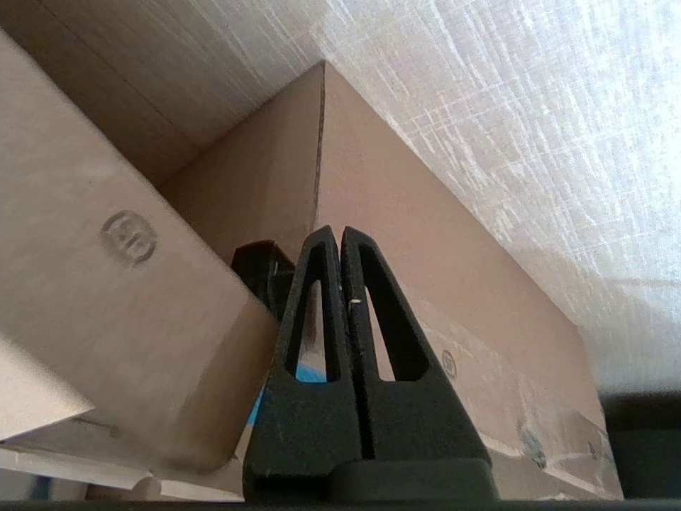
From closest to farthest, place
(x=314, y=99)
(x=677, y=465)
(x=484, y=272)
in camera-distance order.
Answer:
(x=314, y=99), (x=484, y=272), (x=677, y=465)

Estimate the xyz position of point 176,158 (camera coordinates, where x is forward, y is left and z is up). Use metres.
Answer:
(0.238, 0.090, 0.053)

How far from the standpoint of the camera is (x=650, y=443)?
1.462 feet

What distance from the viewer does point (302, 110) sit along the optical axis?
18.3cm

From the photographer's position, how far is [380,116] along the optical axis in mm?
213

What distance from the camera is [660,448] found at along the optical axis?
44.2cm

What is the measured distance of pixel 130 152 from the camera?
9.17 inches

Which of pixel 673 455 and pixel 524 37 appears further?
pixel 673 455

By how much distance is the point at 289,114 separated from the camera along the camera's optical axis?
188 millimetres

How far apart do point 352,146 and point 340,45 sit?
0.146 ft

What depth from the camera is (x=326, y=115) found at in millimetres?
172

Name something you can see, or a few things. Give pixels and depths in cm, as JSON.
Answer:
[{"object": "shoebox", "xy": [411, 270], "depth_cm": 18.4}]

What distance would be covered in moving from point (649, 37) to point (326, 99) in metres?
0.125

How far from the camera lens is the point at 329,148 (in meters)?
0.165

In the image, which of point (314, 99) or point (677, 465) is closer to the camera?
point (314, 99)

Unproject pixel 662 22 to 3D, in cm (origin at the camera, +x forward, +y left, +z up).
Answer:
(17.6, -11.8, 8.6)

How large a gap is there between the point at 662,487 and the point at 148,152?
496 mm

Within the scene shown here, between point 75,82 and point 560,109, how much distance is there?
0.222 m
